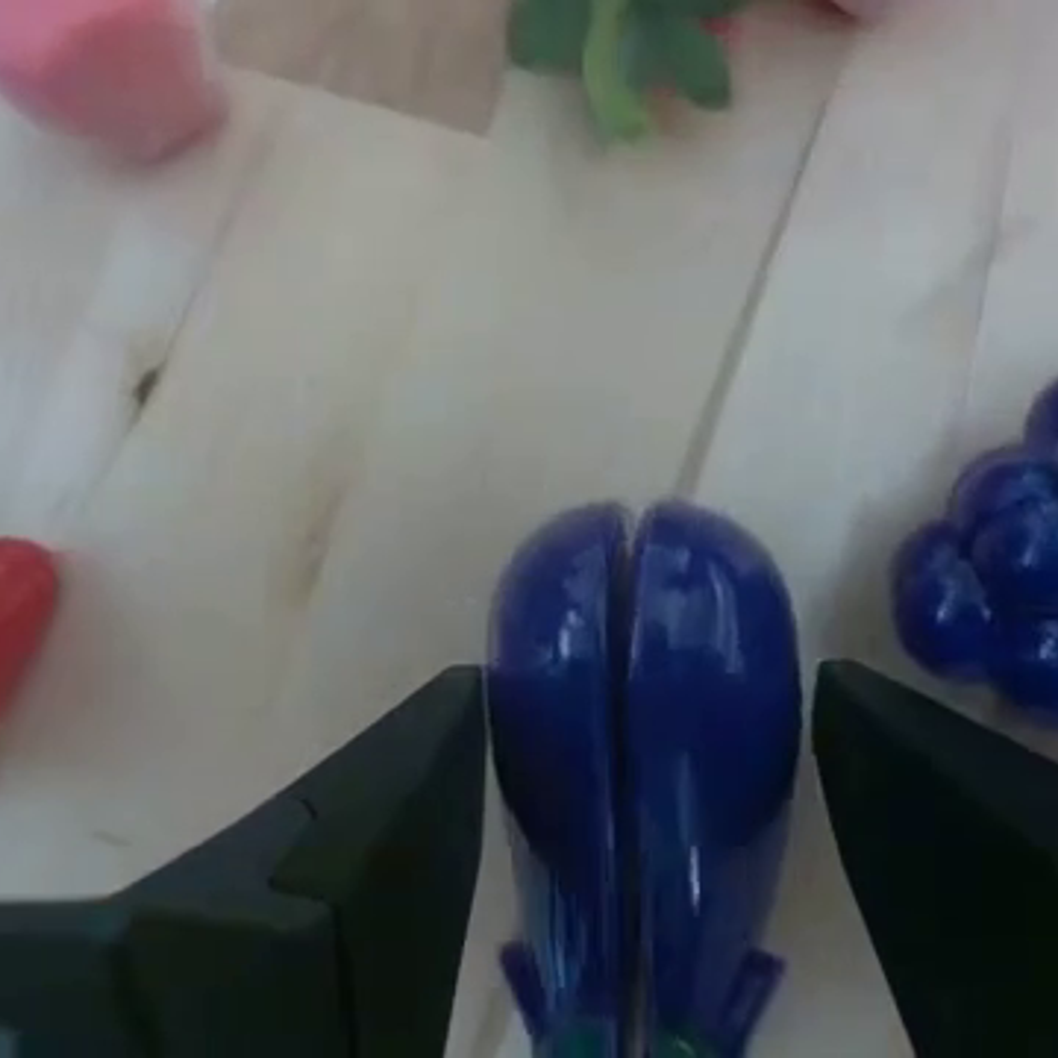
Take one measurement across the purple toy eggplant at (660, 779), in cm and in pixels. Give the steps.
Physical span ≈ 3.0 cm
Opposite edges: (499, 783), (790, 776)
Span in pixels = √((790 − 499)² + (783 − 776)²) = 291 px
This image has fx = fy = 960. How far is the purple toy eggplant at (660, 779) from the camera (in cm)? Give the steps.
Distance from the camera = focal length × physical span ÷ span in pixels = 960 × 3.0 ÷ 291 = 9.9 cm
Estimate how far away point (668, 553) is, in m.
0.099
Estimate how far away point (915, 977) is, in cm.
8.3
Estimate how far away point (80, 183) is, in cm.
14.0
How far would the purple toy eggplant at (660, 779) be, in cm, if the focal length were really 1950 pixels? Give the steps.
Distance from the camera = focal length × physical span ÷ span in pixels = 1950 × 3.0 ÷ 291 = 20.1 cm
